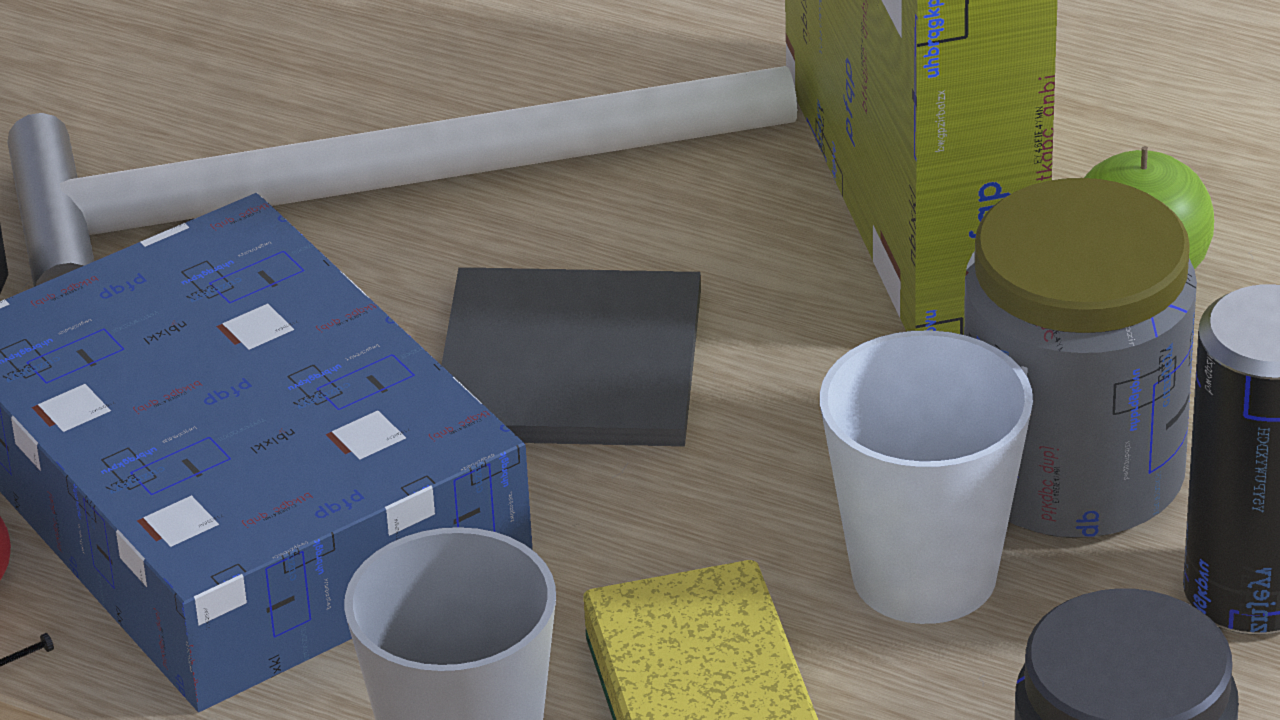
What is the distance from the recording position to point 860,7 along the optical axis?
175.3cm

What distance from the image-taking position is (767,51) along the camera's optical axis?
6.356 ft

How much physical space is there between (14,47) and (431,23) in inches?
7.51

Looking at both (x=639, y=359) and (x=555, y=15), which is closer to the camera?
(x=639, y=359)

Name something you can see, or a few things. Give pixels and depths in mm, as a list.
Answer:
- box (235, 443): 1650 mm
- cup (925, 509): 1592 mm

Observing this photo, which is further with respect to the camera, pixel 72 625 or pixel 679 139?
pixel 679 139

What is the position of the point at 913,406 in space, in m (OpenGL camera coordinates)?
(0.105, -0.018, -1.650)

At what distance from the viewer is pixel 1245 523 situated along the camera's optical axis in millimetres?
1590

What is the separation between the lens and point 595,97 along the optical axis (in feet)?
6.143

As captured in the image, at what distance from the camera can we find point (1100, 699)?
1468mm

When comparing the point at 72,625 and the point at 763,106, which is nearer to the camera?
the point at 72,625

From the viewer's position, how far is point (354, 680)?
162.8 centimetres

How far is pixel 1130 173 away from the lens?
1765 mm

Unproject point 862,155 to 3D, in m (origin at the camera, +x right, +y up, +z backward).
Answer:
(0.093, 0.086, -1.798)

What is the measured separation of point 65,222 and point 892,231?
0.350m

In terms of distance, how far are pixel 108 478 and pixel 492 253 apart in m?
0.255

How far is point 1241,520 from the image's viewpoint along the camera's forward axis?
1.590m

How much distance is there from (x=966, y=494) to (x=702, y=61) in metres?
0.400
